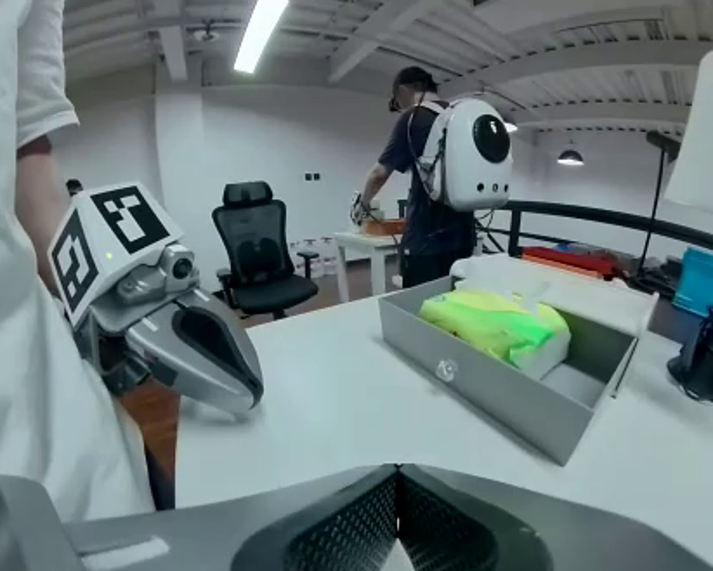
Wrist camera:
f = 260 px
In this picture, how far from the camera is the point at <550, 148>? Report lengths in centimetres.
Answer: 428.6 cm
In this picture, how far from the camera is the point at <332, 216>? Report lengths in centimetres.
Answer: 381.1 cm
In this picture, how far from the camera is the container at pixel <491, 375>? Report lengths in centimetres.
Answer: 17.1 cm
